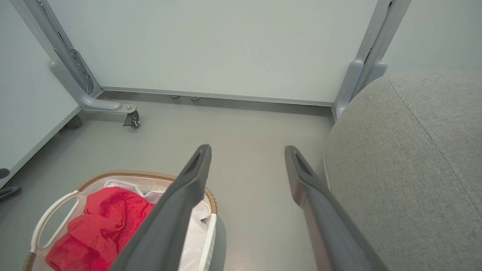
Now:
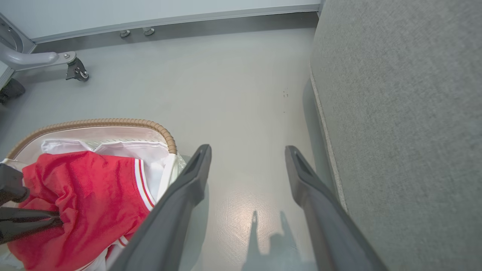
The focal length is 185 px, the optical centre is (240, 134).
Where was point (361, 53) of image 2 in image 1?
[360, 170]
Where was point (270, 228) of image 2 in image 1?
out of view
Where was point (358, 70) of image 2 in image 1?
[358, 181]
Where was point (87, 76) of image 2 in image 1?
[139, 124]
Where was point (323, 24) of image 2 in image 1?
[335, 134]
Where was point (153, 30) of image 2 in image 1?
[198, 97]
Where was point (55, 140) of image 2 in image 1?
[116, 181]
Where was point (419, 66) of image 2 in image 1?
[393, 195]
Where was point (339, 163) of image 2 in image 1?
hidden
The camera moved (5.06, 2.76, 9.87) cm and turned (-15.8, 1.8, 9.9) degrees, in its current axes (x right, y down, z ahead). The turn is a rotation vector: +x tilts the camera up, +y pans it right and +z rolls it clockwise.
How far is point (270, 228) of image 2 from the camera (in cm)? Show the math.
Same point in image 1: out of view, so can't triangulate
Depth by eye: about 33.4 cm
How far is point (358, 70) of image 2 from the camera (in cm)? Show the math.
Same point in image 1: (358, 181)
Lens distortion: small
With the camera's turn undone = (358, 181) rotated by (15.8, -1.8, -9.9) degrees = (350, 109)
Disparity in y = 109 - 70 = 39 px
Pixels from centre = 109 - 134 = -25 px
Depth = (focal length * move down - pixels from centre * move ahead) / disparity = (185 * 2.76 - (-25) * 9.87) / 39 = (510.6 - (-246.75)) / 39 = 757.35 / 39 = 19.4 cm
